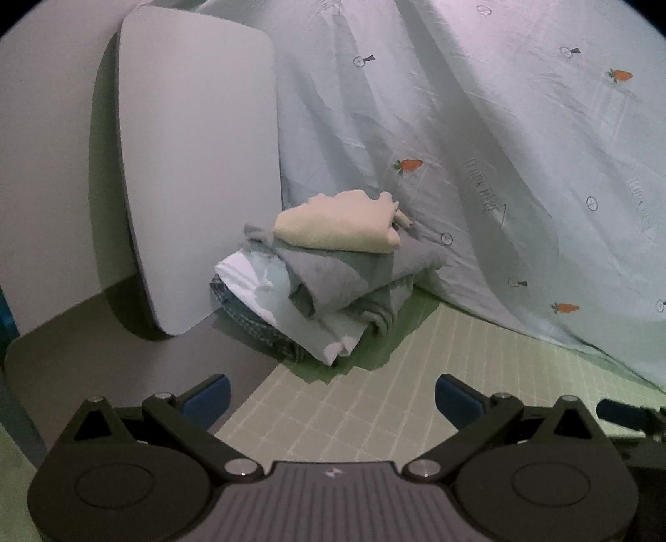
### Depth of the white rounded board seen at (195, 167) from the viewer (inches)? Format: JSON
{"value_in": 17.2}

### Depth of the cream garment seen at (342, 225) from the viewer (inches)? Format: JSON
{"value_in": 15.5}

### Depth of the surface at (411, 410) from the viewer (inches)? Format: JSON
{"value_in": 15.3}

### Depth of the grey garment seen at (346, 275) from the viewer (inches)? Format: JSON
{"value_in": 15.5}

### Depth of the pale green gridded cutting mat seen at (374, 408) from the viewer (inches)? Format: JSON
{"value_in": 15.3}

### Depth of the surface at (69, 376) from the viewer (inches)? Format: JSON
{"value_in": 13.4}

